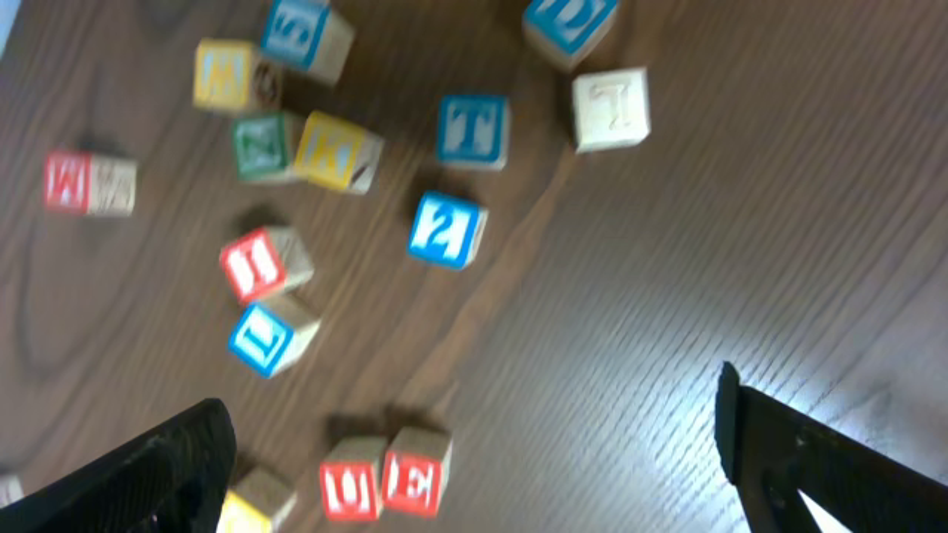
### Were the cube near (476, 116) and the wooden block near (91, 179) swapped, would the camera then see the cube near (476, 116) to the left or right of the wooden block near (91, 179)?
left

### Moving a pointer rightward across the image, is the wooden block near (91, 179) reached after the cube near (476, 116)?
no

